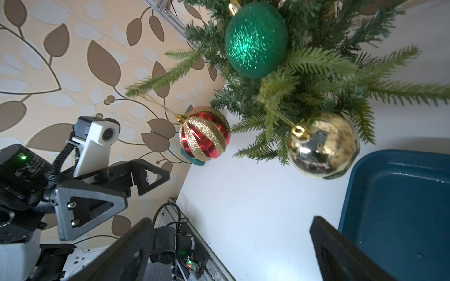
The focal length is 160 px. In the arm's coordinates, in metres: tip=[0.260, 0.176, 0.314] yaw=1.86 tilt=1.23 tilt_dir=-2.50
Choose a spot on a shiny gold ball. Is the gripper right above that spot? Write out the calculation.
Shiny gold ball: pixel (324, 138)
Spot straight below the gripper: (352, 248)
Gap right in the image ≈ 0.057 m (as if seen from straight overhead; perspective puts the point's pixel left of the landing spot)
Gap up in the image ≈ 0.059 m
Image right, in the arm's axes = (cos(yaw), sin(yaw)) = (cos(1.86), sin(1.86)) = (-0.285, 0.958)
Image up, in the arm's axes = (-sin(yaw), cos(yaw)) = (-0.958, -0.285)
Move = gap right · image right + gap up · image up = 0.057 · (-0.285, 0.958) + 0.059 · (-0.958, -0.285) = (-0.073, 0.038) m
Goal = tip + move = (0.260, 0.176) + (-0.073, 0.038) = (0.187, 0.214) m
Length of the move = √((-0.073)² + 0.038²) = 0.082 m
Lined up (within 0.02 m)? 0.082 ≥ 0.02, so no
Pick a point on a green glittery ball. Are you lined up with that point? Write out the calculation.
Green glittery ball: pixel (256, 30)
Spot straight below the gripper: (352, 248)
Gap right in the image ≈ 0.051 m (as if seen from straight overhead; perspective puts the point's pixel left of the landing spot)
Gap up in the image ≈ 0.127 m
Image right, in the arm's axes = (cos(yaw), sin(yaw)) = (cos(1.86), sin(1.86)) = (-0.285, 0.958)
Image up, in the arm's axes = (-sin(yaw), cos(yaw)) = (-0.958, -0.285)
Move = gap right · image right + gap up · image up = 0.051 · (-0.285, 0.958) + 0.127 · (-0.958, -0.285) = (-0.136, 0.013) m
Goal = tip + move = (0.260, 0.176) + (-0.136, 0.013) = (0.124, 0.189) m
Length of the move = √((-0.136)² + 0.013²) = 0.137 m
Lined up (within 0.02 m)? 0.137 ≥ 0.02, so no
